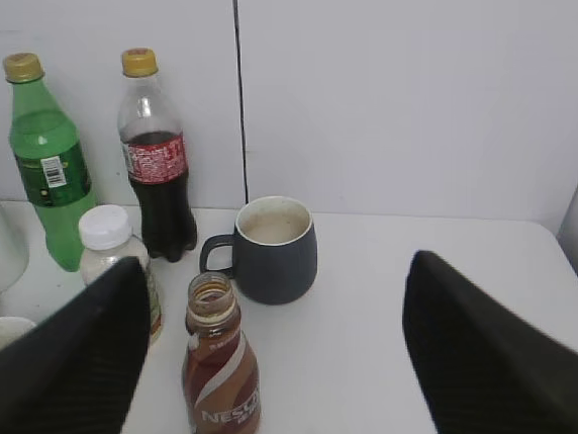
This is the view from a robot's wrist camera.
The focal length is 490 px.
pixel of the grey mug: column 272, row 249
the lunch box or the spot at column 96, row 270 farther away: Lunch box not visible
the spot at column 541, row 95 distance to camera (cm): 51.1
